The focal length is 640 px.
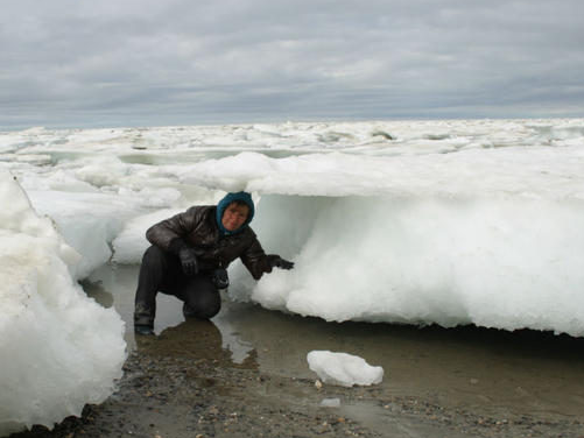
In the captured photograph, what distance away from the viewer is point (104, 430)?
2.28 meters

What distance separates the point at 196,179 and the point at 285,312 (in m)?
1.00

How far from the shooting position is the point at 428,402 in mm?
2704

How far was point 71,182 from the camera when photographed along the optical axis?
28.0ft

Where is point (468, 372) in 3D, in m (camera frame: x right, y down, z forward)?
(0.81, 0.72, 3.08)

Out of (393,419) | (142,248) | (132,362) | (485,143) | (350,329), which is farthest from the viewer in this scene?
(485,143)

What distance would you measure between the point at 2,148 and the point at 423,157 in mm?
17433

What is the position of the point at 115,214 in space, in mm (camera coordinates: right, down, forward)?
(-1614, -36, 5692)

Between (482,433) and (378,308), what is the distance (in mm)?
1189

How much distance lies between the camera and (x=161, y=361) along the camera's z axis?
3136 millimetres

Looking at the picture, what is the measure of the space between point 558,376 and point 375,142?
15473 millimetres

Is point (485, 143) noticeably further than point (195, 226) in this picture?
Yes

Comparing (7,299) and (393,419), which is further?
(393,419)

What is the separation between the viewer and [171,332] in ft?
12.1

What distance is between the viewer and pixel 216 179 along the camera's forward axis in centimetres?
379

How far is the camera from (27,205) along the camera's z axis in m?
3.09

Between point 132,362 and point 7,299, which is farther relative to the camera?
point 132,362

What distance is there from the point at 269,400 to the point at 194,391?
0.34 metres

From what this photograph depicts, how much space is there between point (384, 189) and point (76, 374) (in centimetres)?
196

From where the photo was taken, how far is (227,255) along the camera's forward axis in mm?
3936

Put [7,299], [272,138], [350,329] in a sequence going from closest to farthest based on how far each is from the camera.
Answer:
[7,299]
[350,329]
[272,138]

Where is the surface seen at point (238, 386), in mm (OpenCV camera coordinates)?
(-242, 748, 2828)

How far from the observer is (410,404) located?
2.67 m
